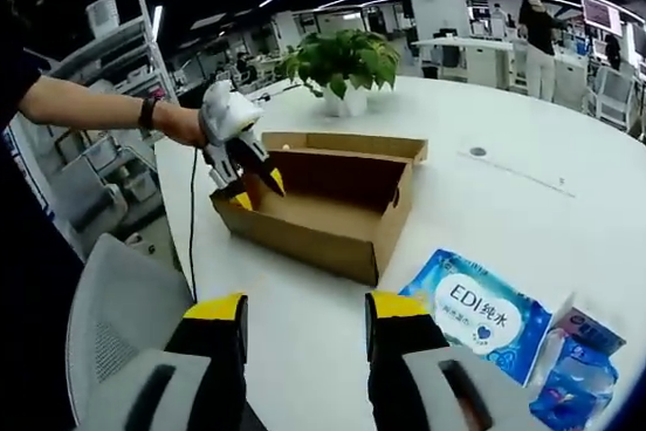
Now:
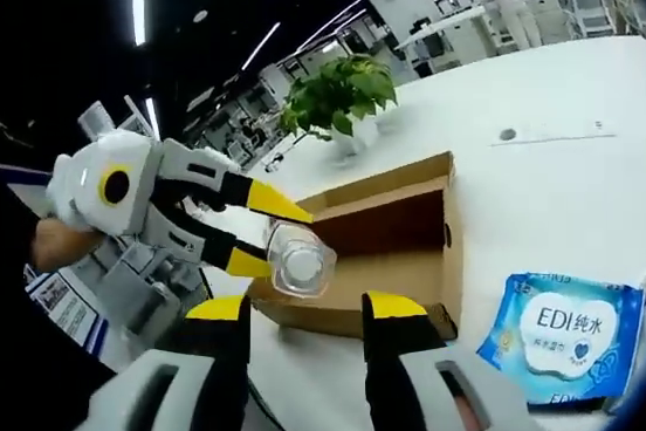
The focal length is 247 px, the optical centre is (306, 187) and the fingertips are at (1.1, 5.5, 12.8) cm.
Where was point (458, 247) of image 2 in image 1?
[402, 212]
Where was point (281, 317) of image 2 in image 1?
[234, 226]
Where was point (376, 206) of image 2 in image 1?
[345, 156]
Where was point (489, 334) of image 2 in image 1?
[408, 285]
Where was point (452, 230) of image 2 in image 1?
[401, 195]
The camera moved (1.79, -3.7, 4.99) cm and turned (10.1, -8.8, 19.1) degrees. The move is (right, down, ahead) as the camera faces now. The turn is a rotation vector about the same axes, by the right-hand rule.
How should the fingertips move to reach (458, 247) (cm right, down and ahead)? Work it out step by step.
Match in image 1: (402, 212)
Lens distortion: too large to triangulate
Estimated depth: about 24.0 cm
Right of the camera: about 17.6 cm
Down from the camera: about 7.0 cm
From the fingertips = (right, down, depth) - fingertips = (17.6, 7.0, 24.0) - (1.1, 5.5, 12.8) = (16.5, 1.5, 11.2) cm
Would the fingertips close on that exact spot? no
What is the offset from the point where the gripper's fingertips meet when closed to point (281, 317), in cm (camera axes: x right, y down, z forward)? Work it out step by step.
Match in image 1: (234, 226)
Lens distortion: too large to triangulate
Estimated depth: about 34.1 cm
Right of the camera: about -3.8 cm
Down from the camera: about 20.1 cm
From the fingertips = (right, down, depth) - fingertips = (-3.8, 20.1, 34.1) - (1.1, 5.5, 12.8) = (-4.9, 14.6, 21.3) cm
Would the fingertips close on that exact spot? no
